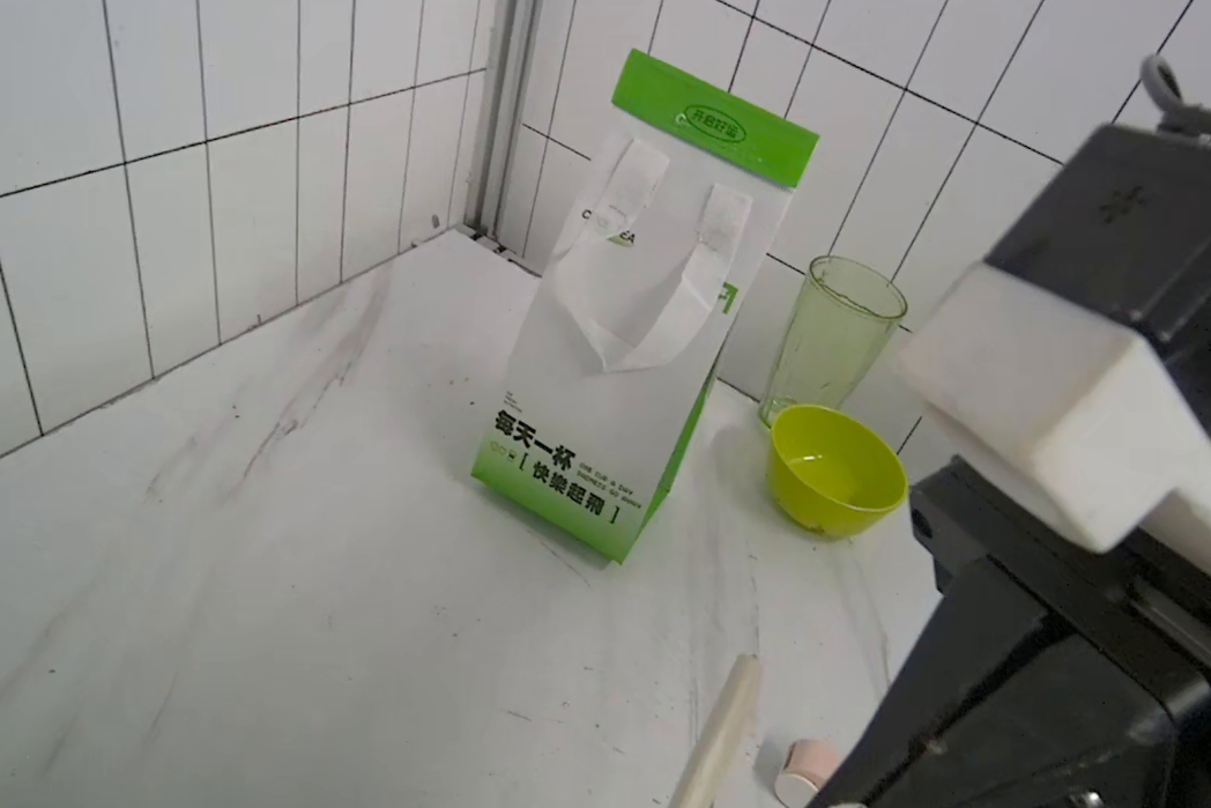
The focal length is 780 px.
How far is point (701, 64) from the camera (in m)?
0.675
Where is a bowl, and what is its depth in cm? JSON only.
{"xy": [851, 460], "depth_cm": 64.1}
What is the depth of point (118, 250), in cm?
47.7
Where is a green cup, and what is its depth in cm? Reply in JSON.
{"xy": [851, 306], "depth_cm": 59.2}
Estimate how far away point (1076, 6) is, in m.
0.543
